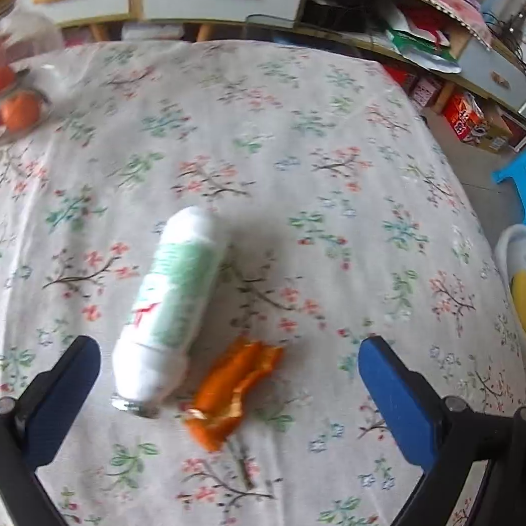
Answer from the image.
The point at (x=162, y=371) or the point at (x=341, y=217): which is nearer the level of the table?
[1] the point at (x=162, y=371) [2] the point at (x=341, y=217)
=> [2]
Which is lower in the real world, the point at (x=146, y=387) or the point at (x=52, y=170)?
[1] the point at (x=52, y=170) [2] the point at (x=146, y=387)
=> [1]
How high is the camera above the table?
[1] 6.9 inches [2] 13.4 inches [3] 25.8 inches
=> [1]
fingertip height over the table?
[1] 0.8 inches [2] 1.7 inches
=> [2]
